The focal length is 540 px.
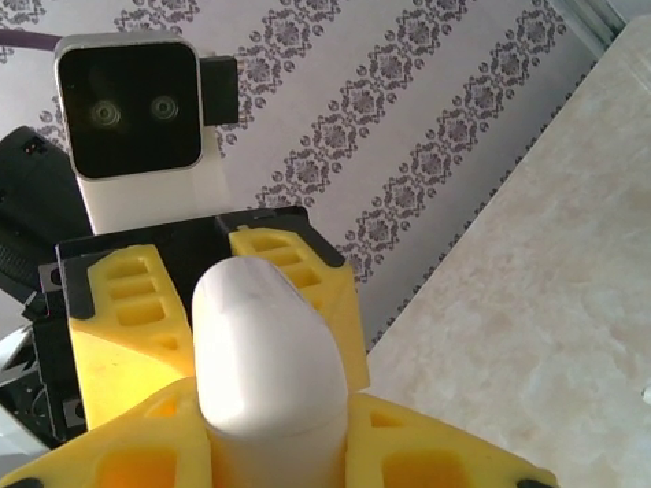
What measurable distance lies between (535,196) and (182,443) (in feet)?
2.124

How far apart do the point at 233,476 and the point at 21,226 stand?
0.193 meters

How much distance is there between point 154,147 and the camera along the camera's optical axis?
16.9cm

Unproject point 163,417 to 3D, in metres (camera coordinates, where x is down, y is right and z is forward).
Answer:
(0.026, -0.024, 0.080)

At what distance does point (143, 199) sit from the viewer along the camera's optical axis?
178 millimetres

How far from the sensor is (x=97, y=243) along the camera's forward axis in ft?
0.544

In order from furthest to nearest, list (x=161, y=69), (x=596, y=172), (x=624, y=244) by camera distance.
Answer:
(x=596, y=172) > (x=624, y=244) > (x=161, y=69)

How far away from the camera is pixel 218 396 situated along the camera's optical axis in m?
0.075

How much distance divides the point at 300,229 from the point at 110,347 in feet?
0.231

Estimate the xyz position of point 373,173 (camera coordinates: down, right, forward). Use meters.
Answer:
(-0.098, 0.065, 0.750)

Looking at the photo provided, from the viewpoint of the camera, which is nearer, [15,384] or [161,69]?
[161,69]

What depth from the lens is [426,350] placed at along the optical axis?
637 mm

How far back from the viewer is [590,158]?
623mm

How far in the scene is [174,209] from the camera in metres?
0.186

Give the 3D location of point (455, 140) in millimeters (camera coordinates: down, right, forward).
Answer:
(-147, 183, 772)

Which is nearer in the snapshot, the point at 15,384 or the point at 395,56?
the point at 15,384

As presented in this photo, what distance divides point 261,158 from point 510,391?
40.2 cm

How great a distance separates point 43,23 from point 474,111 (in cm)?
57.4

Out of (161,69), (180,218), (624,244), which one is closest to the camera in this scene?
(161,69)

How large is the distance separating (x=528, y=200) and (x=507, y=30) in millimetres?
263

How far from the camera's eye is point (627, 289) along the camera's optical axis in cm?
48.0

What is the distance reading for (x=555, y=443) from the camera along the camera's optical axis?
44.3 centimetres

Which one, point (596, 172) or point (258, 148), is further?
point (258, 148)
